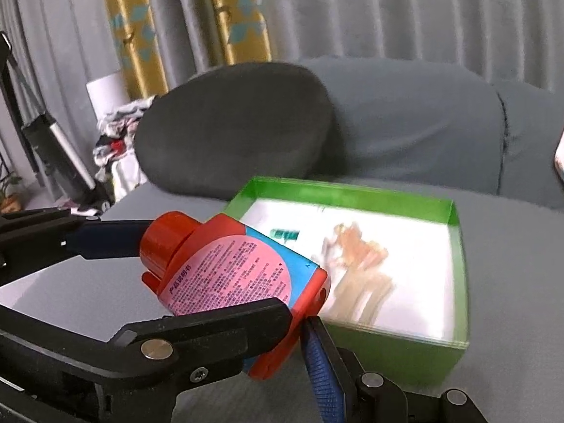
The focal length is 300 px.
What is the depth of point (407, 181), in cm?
49.9
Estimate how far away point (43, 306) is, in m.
0.37
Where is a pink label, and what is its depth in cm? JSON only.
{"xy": [236, 271], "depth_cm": 10.5}
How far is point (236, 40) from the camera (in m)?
0.85
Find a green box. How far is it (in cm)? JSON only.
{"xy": [416, 361], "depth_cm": 18.4}
